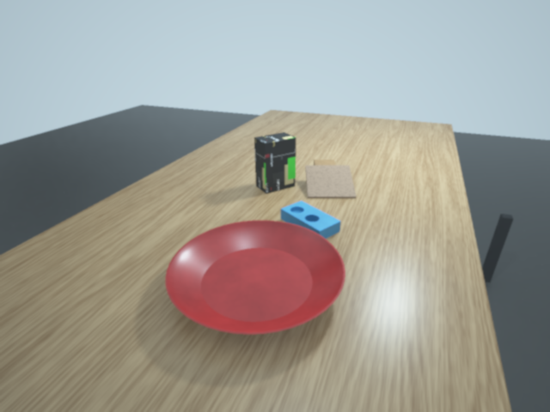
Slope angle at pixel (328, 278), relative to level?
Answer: approx. 32 deg
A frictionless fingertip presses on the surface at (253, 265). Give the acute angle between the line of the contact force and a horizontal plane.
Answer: approx. 90 deg
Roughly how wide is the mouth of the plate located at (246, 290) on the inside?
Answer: approx. 23.6 cm
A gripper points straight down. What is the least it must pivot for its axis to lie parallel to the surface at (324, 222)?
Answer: approx. 90 deg
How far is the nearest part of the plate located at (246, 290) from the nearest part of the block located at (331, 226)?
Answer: approx. 2.2 cm
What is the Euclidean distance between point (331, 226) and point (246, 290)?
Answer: approx. 19.4 cm
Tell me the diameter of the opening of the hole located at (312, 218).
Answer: approx. 2.6 cm
